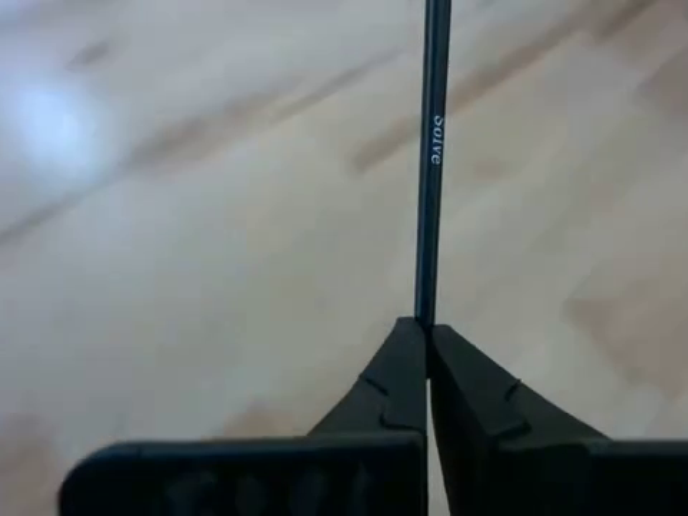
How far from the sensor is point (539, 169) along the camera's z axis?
0.594ft

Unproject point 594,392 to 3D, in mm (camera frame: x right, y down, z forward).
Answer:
(78, 42, 136)

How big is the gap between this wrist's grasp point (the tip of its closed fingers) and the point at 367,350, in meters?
0.038

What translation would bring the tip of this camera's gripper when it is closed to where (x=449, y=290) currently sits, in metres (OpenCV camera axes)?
(0.015, -0.009, 0.045)

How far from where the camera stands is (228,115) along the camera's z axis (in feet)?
0.624

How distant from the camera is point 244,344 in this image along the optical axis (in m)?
0.143

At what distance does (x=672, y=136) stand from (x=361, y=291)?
160mm

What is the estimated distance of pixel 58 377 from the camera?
13.8cm

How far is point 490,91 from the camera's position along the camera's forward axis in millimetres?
203

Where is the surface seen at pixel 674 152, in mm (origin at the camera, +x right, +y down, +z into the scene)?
(144, -46, 189)

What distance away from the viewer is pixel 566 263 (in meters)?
0.159

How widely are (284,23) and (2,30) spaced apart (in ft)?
0.387

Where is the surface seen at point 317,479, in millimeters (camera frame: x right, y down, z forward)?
(-2, 17, 37)

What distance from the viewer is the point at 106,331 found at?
145 mm

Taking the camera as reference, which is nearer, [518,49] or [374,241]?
[374,241]

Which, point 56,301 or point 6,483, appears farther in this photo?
point 56,301

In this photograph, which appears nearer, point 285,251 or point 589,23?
point 285,251

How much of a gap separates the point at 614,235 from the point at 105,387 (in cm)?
17.7

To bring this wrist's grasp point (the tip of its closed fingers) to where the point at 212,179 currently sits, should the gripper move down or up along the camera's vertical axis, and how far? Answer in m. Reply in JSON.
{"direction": "up", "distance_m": 0.048}

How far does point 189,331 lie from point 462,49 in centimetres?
17.5

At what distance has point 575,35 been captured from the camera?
0.227 m

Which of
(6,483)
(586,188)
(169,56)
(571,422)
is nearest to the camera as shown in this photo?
(571,422)

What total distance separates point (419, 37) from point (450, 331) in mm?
172

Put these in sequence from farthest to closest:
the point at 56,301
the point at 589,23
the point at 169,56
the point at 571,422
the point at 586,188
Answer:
the point at 589,23, the point at 169,56, the point at 586,188, the point at 56,301, the point at 571,422

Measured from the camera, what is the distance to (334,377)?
0.138 meters

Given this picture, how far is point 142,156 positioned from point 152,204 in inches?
0.89

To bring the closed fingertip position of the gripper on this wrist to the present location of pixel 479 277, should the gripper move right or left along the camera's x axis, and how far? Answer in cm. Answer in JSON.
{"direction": "right", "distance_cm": 2.6}
